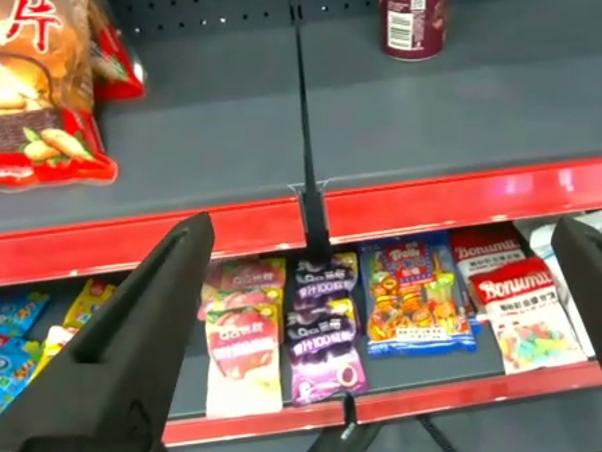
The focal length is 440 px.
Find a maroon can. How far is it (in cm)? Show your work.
Location: (423, 41)
Endpoints: (382, 30), (445, 30)
Size in the image = 445 − 382 = 63 px
Physical size ≈ 6.1 cm
Depth = focal length × physical size / size in the image = 440 × 6.1 / 63 = 42.6 cm
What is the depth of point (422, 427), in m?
0.990
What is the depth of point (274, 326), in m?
0.686
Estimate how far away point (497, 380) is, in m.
0.649
